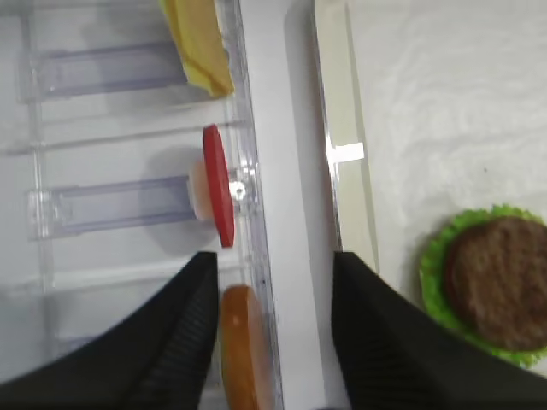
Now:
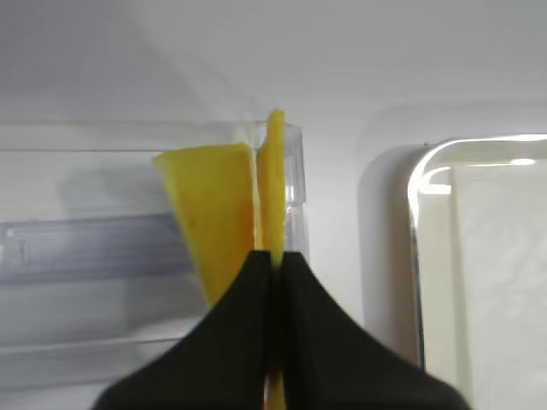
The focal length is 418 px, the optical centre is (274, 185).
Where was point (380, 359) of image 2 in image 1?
on the gripper
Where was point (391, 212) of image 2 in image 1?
[308, 36]
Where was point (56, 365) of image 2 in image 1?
[87, 146]
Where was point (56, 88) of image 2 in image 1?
out of view
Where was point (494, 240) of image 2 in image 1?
[380, 52]
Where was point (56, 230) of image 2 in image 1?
[81, 57]
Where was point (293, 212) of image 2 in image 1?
[241, 39]
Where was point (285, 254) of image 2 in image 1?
on the gripper
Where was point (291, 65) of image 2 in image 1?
out of view
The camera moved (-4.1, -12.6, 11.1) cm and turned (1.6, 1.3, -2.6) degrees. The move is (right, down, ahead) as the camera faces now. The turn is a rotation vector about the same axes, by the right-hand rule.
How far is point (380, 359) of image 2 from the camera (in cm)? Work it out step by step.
Match in image 1: it moves with the camera, so can't triangulate
Estimated depth: about 6.7 cm
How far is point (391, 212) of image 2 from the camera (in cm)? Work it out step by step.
Match in image 1: (308, 36)
Lens distortion: small
Without the rotation = (308, 36) rotated by (-1.6, -1.3, 2.6) degrees = (305, 51)
Parallax in y = 51 - 212 = -161 px
Pixels from centre = 51 - 185 = -134 px
Depth = (focal length * move down - pixels from centre * move ahead) / parallax = (418 * (-12.6) - (-134) * 11.1) / (-161) = (-5266.8 - (-1487.4)) / (-161) = -3779.4 / (-161) = 23.5 cm
